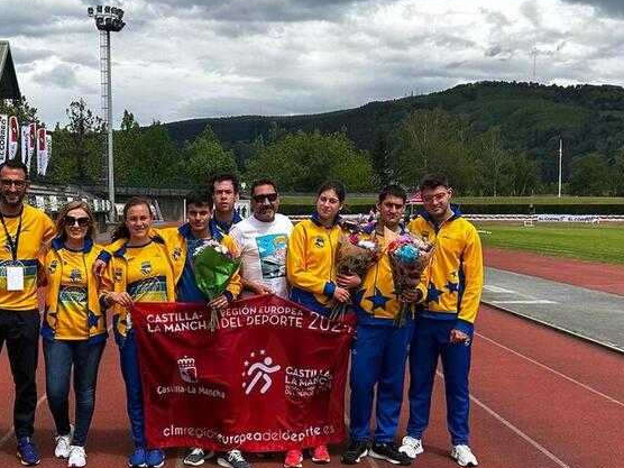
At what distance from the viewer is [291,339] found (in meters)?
5.80

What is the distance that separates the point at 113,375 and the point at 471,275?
4829 millimetres

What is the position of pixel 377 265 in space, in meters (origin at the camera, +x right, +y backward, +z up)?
(0.48, -5.67, -0.24)

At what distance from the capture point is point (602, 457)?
20.3 feet

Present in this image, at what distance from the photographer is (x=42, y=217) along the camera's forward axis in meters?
5.51

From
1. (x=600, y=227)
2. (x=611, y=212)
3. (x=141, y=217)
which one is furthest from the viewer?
(x=611, y=212)

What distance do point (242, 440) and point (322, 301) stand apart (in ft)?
4.03

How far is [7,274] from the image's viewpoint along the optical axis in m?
5.24

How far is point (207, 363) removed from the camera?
18.6 ft

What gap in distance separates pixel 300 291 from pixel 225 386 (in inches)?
36.6

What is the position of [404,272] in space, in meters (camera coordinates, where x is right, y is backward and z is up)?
(0.65, -5.47, -0.28)

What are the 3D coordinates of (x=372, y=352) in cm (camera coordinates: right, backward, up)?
(45, -579, -91)

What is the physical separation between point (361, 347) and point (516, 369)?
14.6 ft

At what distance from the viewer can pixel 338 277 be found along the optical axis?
5.64m

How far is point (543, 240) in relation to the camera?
41203 mm

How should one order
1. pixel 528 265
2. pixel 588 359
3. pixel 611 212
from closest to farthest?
pixel 588 359 → pixel 528 265 → pixel 611 212

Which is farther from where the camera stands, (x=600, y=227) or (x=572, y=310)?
(x=600, y=227)

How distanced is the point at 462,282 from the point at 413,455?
1.41 metres

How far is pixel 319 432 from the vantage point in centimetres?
590

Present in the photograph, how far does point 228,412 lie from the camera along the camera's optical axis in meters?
5.67

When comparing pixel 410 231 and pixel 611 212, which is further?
pixel 611 212

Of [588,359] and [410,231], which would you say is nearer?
[410,231]

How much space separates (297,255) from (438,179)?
1221 millimetres
